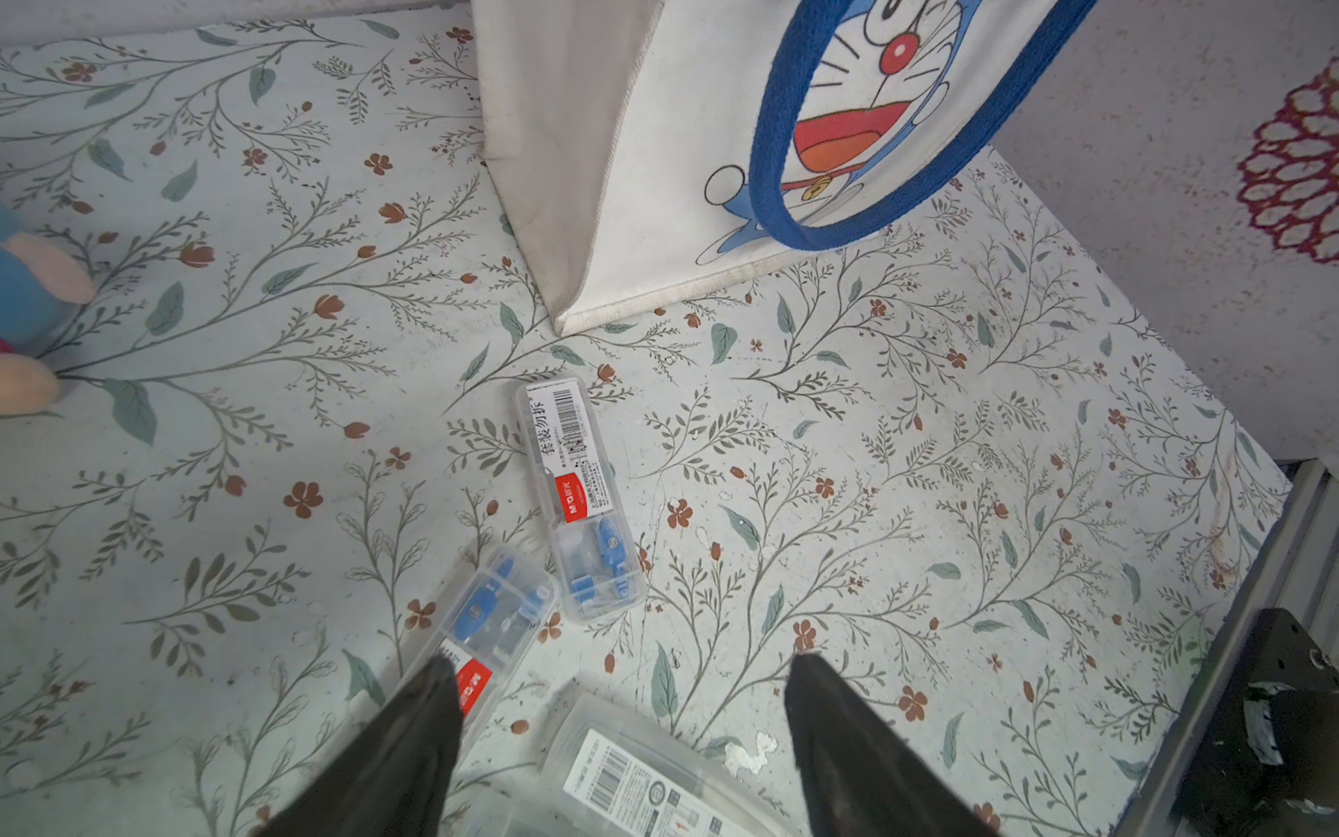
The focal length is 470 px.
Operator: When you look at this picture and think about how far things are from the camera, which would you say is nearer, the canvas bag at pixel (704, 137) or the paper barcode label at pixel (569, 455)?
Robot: canvas bag
